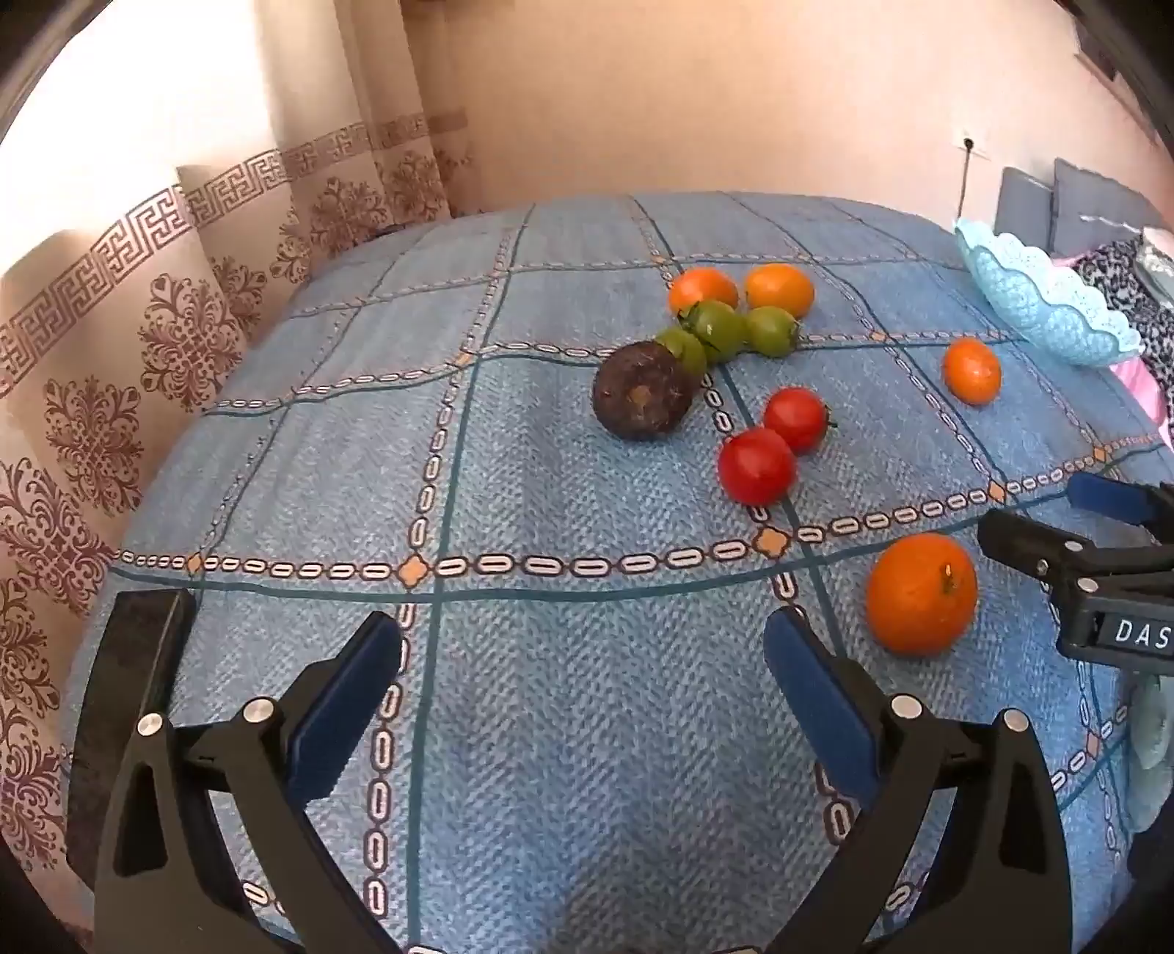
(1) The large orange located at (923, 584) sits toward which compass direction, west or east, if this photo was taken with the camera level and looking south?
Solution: West
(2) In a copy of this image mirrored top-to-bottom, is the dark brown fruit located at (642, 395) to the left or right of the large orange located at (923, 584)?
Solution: Left
